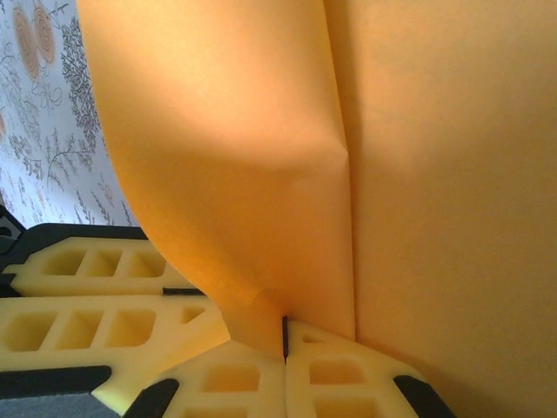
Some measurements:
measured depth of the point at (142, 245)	106 mm
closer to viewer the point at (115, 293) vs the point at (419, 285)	The point at (419, 285)
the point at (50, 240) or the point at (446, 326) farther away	The point at (50, 240)
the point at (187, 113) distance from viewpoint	61 mm
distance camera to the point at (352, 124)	67 mm
